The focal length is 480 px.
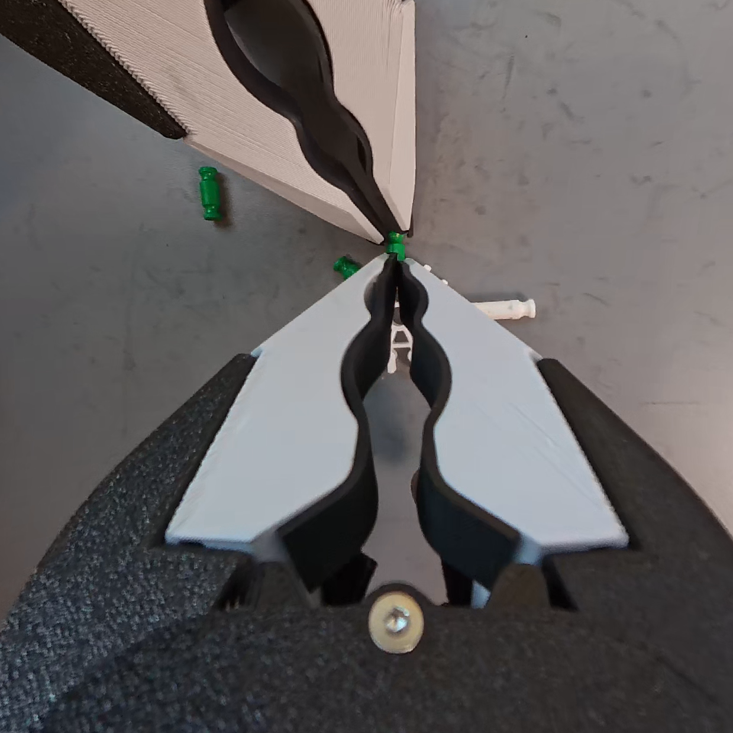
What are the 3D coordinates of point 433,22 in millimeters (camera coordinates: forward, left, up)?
(141, -22, 110)

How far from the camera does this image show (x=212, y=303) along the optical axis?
17.5 cm

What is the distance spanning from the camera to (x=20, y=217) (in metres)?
0.186

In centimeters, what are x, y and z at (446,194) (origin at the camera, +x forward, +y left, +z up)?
(15.0, -2.6, 5.7)

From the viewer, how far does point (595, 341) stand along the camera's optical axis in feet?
0.485

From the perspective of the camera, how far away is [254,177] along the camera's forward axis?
124 mm

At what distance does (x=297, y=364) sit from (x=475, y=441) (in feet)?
0.125

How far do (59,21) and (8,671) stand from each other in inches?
4.25

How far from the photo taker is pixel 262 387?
91 millimetres

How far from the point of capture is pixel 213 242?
0.171 meters

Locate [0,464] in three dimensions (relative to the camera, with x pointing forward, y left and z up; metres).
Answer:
(0.207, 0.147, -0.038)

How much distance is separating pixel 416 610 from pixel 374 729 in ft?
0.037

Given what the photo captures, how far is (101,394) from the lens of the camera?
0.192 m

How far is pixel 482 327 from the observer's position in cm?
10.4

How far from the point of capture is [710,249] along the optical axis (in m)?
0.135
